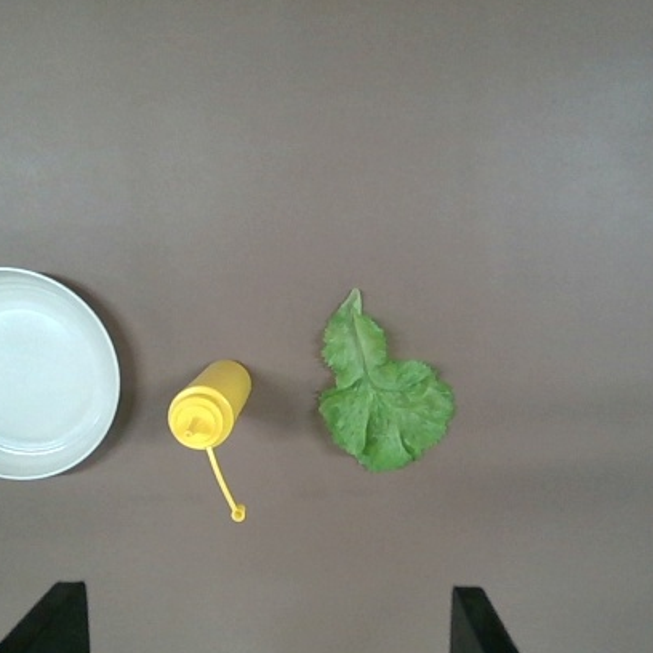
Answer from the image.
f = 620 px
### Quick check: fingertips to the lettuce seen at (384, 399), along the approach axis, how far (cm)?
41.1 cm.

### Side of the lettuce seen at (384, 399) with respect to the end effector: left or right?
Right.

